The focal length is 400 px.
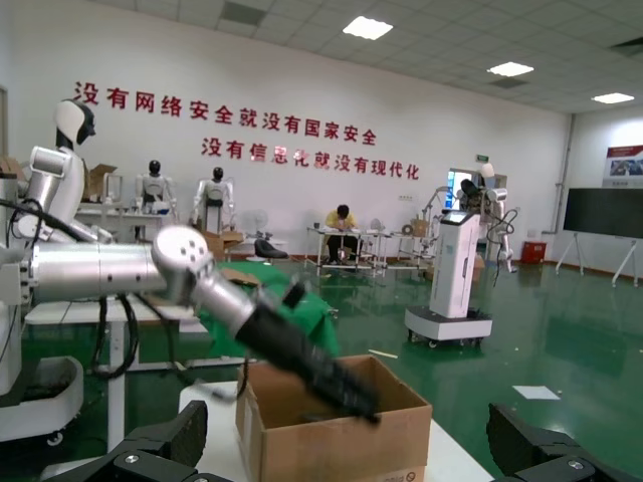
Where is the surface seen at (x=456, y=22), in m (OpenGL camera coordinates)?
(1.647, 2.742, -4.832)

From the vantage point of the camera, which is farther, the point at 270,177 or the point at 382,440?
the point at 270,177

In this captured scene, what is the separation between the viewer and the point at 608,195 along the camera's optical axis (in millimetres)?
6777

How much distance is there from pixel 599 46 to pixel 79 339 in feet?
21.91

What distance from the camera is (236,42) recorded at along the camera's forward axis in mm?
5722

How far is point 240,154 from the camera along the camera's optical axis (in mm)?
5985

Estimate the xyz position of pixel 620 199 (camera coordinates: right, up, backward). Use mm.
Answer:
(5034, 753, -6603)

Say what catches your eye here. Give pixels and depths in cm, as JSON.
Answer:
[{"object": "box", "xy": [342, 431], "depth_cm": 61.0}]

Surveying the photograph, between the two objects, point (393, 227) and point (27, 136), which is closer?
point (27, 136)

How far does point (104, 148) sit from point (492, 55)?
5615 millimetres

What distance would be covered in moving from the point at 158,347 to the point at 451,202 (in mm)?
5696

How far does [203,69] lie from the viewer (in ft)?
18.47

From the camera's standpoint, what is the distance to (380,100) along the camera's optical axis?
21.683 ft

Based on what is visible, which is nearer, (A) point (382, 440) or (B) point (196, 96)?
(A) point (382, 440)

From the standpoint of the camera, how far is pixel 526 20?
4.60 meters

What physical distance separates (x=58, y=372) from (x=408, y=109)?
6.31 m

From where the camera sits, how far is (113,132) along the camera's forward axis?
5.36 metres

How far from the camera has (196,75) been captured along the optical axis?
18.421ft
